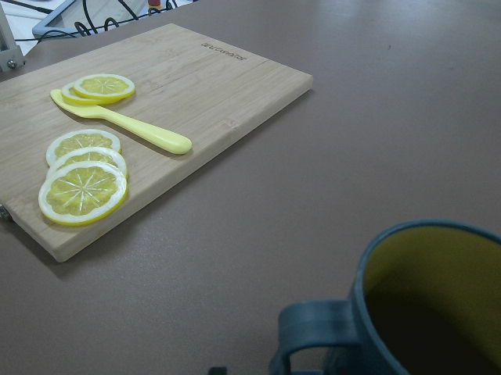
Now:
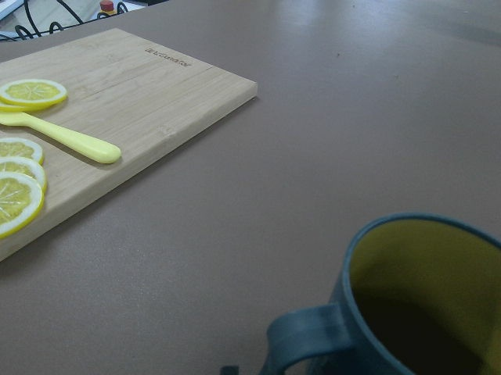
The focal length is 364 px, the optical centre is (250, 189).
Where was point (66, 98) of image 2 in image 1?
[135, 91]
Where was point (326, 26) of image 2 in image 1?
[375, 18]
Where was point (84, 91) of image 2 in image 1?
[150, 84]
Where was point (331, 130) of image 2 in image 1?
[389, 123]
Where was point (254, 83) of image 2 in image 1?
[310, 76]
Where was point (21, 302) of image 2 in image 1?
[113, 281]
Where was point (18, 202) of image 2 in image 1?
[105, 189]
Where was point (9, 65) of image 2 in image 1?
[78, 60]
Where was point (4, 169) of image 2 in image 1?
[89, 158]
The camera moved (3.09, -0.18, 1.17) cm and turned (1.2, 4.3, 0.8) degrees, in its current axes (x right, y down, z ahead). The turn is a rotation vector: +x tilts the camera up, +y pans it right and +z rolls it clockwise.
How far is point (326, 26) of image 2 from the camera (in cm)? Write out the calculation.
Same point in image 1: (375, 18)
Lens distortion: small
Corrected for the turn = (375, 18) rotated by (-1.2, -4.3, -0.8) degrees = (342, 29)
Disparity in x = 342 - 326 = 16 px
Pixels from centre = 342 - 250 = 92 px
Depth = (focal length * move right - pixels from centre * move ahead) / disparity = (364 * 3.09 - 92 * 1.17) / 16 = (1124.76 - 107.64) / 16 = 1017.12 / 16 = 63.6 cm
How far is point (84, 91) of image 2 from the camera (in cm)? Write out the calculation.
Same point in image 1: (150, 84)
Lens distortion: small
Corrected for the turn = (150, 84) rotated by (-1.2, -4.3, -0.8) degrees = (119, 91)
Disparity in x = 119 - 84 = 35 px
Pixels from centre = 119 - 250 = -131 px
Depth = (focal length * move right - pixels from centre * move ahead) / disparity = (364 * 3.09 - (-131) * 1.17) / 35 = (1124.76 - (-153.27)) / 35 = 1278.03 / 35 = 36.5 cm
